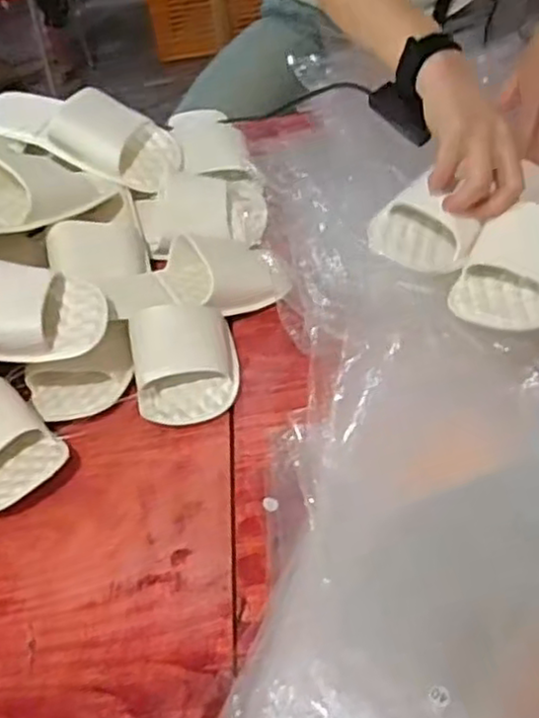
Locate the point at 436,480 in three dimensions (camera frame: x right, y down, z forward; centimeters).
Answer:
(13.1, 9.5, 52.1)

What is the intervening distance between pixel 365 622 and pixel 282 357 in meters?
0.32

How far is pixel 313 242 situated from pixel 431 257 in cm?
15.4

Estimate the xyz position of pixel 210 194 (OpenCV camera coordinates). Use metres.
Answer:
(-0.070, -0.197, 0.857)

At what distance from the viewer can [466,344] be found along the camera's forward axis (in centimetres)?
58.0

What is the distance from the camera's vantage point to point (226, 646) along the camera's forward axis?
0.49 meters

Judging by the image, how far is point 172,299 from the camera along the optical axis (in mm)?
731

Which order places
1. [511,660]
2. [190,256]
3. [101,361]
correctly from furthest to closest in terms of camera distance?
1. [190,256]
2. [101,361]
3. [511,660]

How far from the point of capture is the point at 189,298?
73.6 cm

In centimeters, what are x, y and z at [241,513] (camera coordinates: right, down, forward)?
(-2.4, 13.1, 57.2)

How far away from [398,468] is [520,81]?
62.3cm

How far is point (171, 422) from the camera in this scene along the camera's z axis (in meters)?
0.65

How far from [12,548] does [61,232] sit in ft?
1.12

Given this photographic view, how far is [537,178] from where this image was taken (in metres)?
0.77

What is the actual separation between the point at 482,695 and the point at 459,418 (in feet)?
0.71

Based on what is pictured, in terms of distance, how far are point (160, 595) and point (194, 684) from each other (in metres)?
0.08

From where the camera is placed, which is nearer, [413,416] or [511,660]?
[511,660]

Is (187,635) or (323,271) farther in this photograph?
(323,271)

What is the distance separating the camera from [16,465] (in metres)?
0.62

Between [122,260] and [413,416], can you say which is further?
[122,260]

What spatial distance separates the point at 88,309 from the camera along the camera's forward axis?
2.149 ft

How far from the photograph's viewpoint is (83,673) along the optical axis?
0.49m

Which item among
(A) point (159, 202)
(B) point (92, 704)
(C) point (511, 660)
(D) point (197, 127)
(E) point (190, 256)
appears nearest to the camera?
(C) point (511, 660)
